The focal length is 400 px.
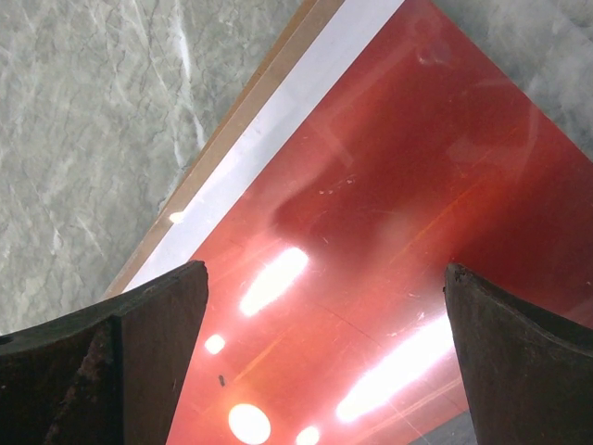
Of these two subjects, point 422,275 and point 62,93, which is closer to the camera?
point 422,275

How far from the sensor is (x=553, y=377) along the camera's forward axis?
6.7 centimetres

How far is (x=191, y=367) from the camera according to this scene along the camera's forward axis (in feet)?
0.719

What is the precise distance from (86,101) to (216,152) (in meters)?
0.082

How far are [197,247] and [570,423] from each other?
16.7 cm

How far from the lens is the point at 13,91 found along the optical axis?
234 mm

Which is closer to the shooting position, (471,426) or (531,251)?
(531,251)

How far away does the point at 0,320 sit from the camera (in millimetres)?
291

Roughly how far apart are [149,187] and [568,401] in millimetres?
195

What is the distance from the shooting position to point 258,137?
173 millimetres

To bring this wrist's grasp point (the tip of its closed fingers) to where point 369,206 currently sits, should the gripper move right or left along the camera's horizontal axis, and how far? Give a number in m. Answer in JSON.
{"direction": "right", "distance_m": 0.019}

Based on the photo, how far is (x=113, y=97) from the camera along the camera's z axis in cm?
20.6

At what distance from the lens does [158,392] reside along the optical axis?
115 mm

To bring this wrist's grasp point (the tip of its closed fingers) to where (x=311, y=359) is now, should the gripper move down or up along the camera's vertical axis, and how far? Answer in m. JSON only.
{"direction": "down", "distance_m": 0.046}

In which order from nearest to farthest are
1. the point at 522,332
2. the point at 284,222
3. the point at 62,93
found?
the point at 522,332, the point at 284,222, the point at 62,93

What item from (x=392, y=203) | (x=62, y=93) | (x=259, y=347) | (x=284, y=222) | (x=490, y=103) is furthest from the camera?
(x=62, y=93)

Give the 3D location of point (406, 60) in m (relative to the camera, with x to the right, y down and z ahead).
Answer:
(0.040, -0.059, 0.142)

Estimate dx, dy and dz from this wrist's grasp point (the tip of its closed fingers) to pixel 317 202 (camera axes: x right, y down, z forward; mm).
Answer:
(-2, -26, 20)

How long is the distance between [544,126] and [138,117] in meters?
0.177

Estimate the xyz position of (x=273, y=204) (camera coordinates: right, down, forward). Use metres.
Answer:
(-0.009, -0.008, 0.177)

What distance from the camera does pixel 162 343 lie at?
116 mm

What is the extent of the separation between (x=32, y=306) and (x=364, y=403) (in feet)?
0.720

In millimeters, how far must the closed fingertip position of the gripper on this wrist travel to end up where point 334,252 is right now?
23

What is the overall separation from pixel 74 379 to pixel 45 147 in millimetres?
193

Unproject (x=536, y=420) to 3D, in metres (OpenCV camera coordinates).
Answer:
(0.047, 0.039, 0.074)

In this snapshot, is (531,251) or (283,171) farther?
(283,171)

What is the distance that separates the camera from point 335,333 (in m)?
0.179
